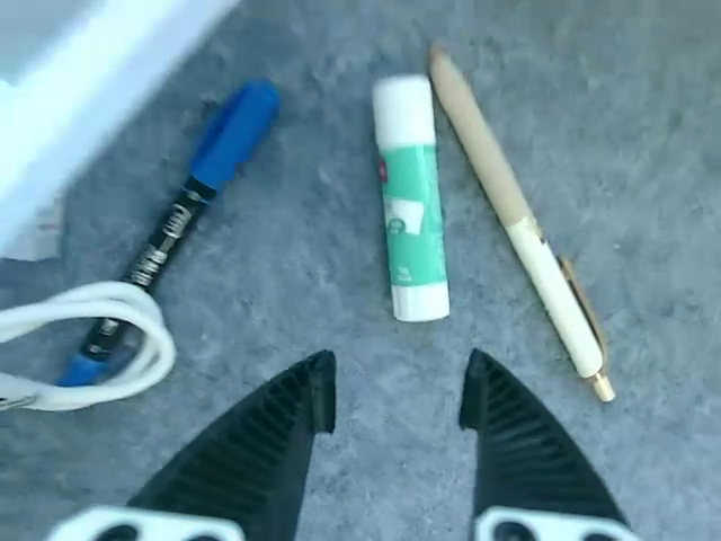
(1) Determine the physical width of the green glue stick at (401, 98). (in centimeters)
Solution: 1.8 cm
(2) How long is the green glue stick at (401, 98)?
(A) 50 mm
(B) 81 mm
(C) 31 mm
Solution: (B)
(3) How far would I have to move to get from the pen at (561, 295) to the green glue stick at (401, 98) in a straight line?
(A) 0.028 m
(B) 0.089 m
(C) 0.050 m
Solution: (B)
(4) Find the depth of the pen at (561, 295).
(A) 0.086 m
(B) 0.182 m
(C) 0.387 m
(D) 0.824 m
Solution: (B)
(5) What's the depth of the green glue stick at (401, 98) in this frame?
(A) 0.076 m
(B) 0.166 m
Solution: (B)
